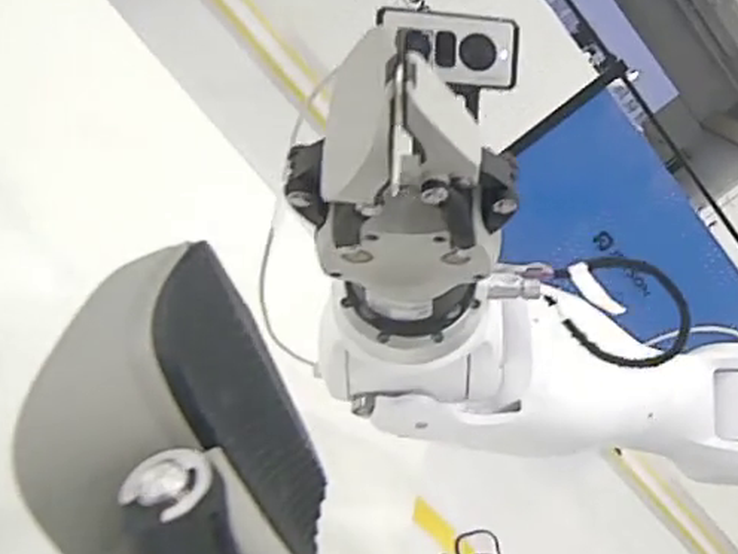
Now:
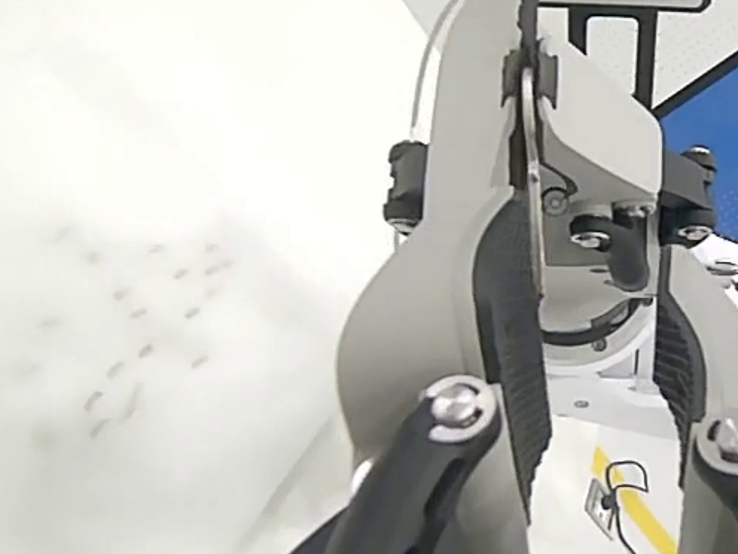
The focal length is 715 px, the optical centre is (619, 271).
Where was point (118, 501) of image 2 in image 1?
out of view
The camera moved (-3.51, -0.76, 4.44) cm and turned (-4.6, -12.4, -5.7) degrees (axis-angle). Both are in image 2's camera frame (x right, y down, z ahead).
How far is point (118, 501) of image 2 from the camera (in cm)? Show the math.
Match in image 1: out of view, so can't triangulate
Depth by eye ≈ 23.8 cm
